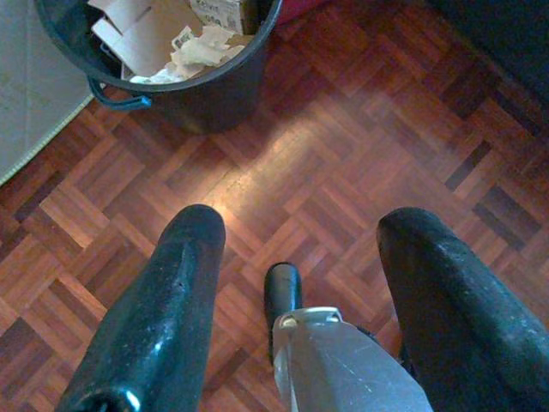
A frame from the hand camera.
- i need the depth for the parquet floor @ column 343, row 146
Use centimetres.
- 67.9 centimeters
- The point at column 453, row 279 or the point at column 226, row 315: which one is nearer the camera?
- the point at column 453, row 279
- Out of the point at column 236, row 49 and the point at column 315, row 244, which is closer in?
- the point at column 236, row 49
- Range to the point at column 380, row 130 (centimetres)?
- 68.2 centimeters
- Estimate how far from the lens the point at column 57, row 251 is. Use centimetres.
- 65.5 centimeters
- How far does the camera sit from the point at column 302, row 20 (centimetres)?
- 69.0 centimeters
